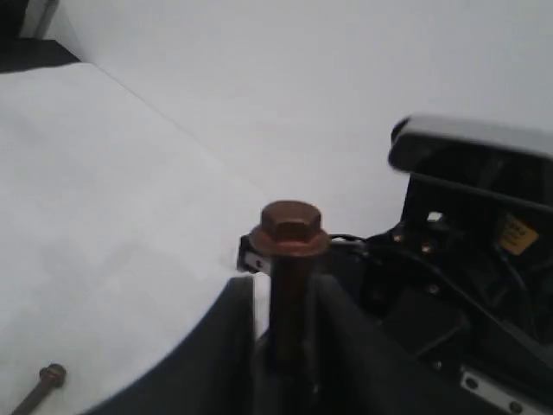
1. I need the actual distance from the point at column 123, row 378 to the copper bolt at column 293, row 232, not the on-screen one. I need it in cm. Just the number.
31.5
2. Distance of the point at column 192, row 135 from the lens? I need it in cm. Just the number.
67.7
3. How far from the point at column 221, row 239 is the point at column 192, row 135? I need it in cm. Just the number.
20.6
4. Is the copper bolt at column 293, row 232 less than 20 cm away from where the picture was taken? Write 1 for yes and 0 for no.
1
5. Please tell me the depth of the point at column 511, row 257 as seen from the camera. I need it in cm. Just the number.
18.7
